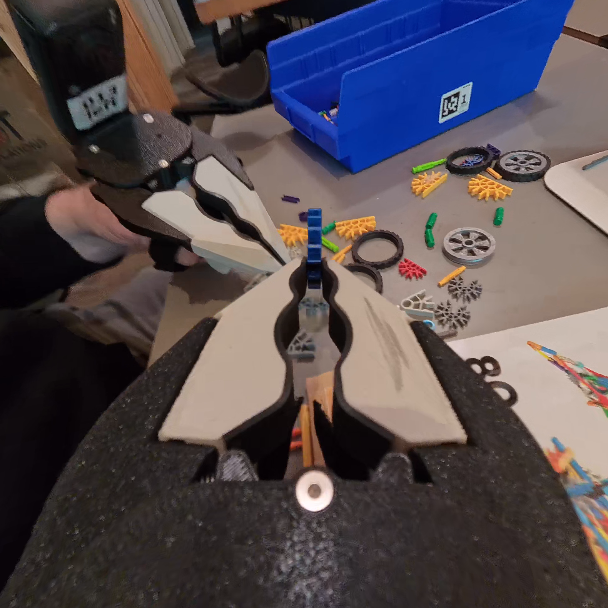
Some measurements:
Question: Tell me the distance from the viewpoint to the spot at (240, 8). I need it in cm. Round it.
Answer: 57 cm.

Question: Distance to the spot at (9, 187) exceeds distance to the spot at (357, 381) by how much (cm)? Round it.
Answer: 205 cm.

Question: How far off is the spot at (335, 231) from whoever took this picture (cm)? Round it.
Answer: 30 cm.

Question: For this image, determine the depth of the spot at (10, 104). I need it in cm. Round it.
Answer: 213 cm.

Question: From this vantage point, how far off is the spot at (407, 73) (cm)? Round it.
Answer: 28 cm.

